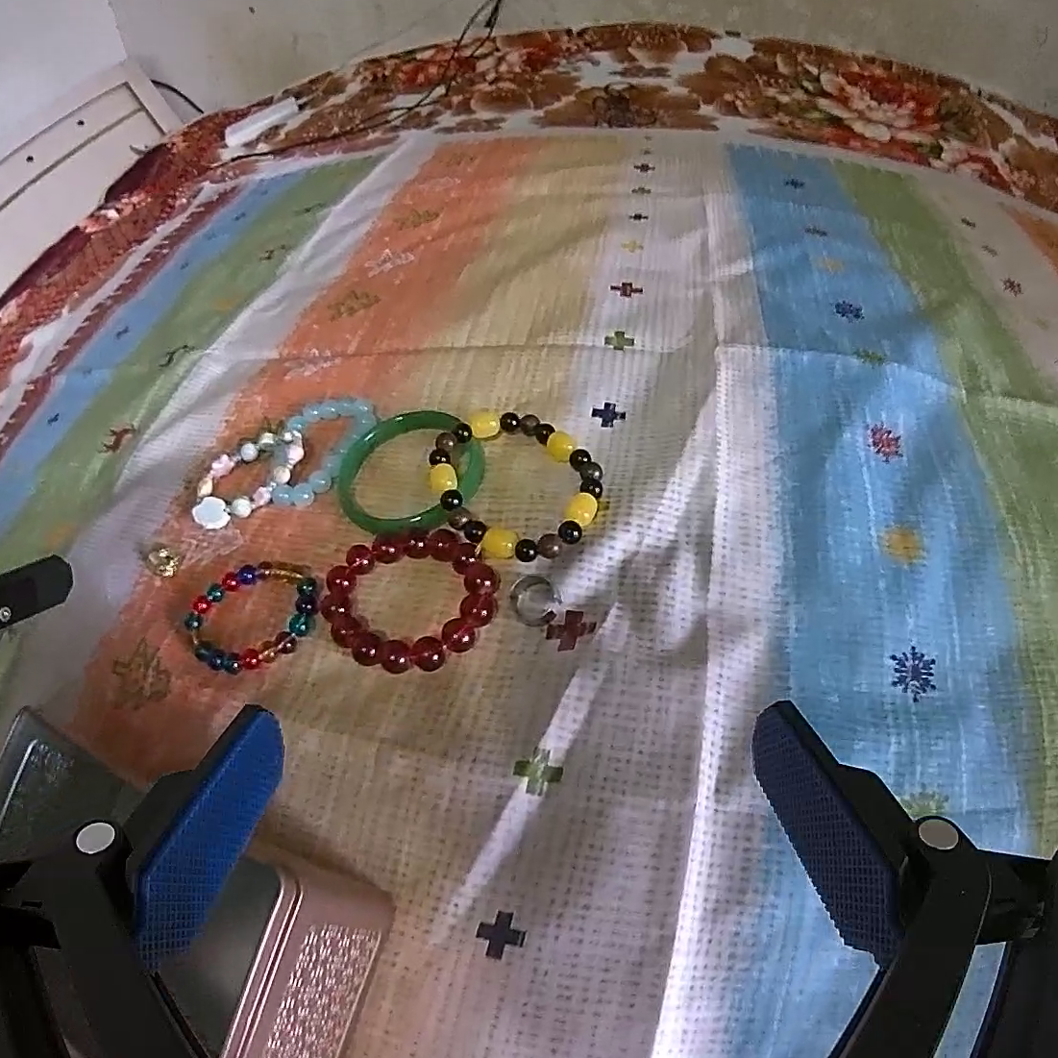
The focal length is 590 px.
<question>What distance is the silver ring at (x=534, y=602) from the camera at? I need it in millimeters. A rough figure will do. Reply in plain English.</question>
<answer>Along the camera's viewing axis, the silver ring at (x=534, y=602) is 229 mm out.</answer>
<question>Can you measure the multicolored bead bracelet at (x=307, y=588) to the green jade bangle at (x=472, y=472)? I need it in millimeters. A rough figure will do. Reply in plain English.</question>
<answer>From the multicolored bead bracelet at (x=307, y=588) to the green jade bangle at (x=472, y=472) it is 91 mm.</answer>
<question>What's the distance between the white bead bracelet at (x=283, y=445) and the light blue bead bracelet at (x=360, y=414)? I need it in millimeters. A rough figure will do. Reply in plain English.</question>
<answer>The direct distance between the white bead bracelet at (x=283, y=445) and the light blue bead bracelet at (x=360, y=414) works out to 45 mm.</answer>
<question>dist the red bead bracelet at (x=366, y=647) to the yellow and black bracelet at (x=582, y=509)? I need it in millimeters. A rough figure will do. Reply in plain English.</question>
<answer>The real-world distance between the red bead bracelet at (x=366, y=647) and the yellow and black bracelet at (x=582, y=509) is approximately 103 mm.</answer>
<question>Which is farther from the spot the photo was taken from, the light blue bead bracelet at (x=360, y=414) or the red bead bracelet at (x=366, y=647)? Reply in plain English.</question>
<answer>Given the light blue bead bracelet at (x=360, y=414) and the red bead bracelet at (x=366, y=647), the farther one from the lens is the light blue bead bracelet.</answer>
